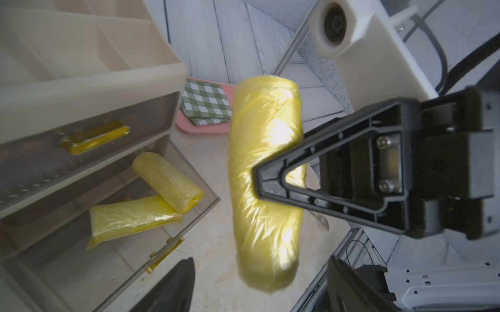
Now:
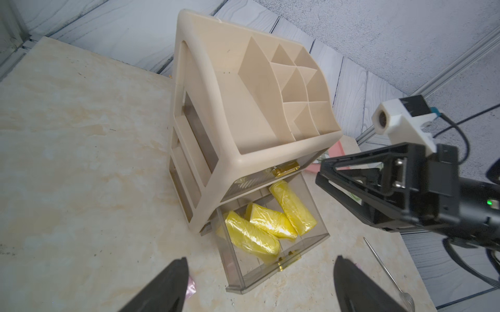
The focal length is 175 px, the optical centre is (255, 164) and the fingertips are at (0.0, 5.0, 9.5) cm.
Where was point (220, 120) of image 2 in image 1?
out of view
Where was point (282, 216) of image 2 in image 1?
[153, 200]
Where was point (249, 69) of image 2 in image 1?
out of view
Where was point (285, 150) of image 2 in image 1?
[34, 98]
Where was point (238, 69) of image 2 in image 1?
out of view
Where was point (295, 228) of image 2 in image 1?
[175, 207]
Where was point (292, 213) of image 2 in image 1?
[165, 189]
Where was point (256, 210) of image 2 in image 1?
[101, 214]
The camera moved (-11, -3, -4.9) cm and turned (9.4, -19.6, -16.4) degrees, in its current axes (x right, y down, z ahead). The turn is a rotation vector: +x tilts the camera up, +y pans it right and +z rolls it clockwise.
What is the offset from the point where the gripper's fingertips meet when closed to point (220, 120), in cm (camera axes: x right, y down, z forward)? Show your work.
In image 1: out of view, so can't triangulate
Depth by eye ≈ 15.8 cm
Right of the camera ≈ -3.2 cm
Down from the camera ≈ -3.8 cm
Offset = (right, down, depth) − fingertips = (-3.2, -3.8, 15.8) − (0.0, 5.0, 9.5) = (-3.2, -8.8, 6.3) cm
If I closed now, would that point be between the fingertips? no
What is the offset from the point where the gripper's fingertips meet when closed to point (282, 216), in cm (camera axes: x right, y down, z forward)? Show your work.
In image 1: (153, 200)
Lens distortion: small
With the camera's turn undone = (153, 200) rotated by (-9.4, 19.6, 16.4) degrees = (211, 204)
Parallax in x = 211 − 282 = -71 px
Pixels from centre = 211 − 255 = -44 px
Depth = (focal length × move right − pixels from centre × move ahead) ÷ parallax = (175 × (-11) − (-44) × (-4.9)) ÷ (-71) = (-1925 − 215.6) ÷ (-71) = -2140.6 ÷ (-71) = 30.1 cm
Right of the camera ≈ 4.5 cm
Down from the camera ≈ 8.2 cm
Offset = (right, down, depth) − fingertips = (4.5, 8.2, 30.1) − (0.0, 5.0, 9.5) = (4.5, 3.2, 20.6) cm
If I closed now, would that point be between the fingertips? no
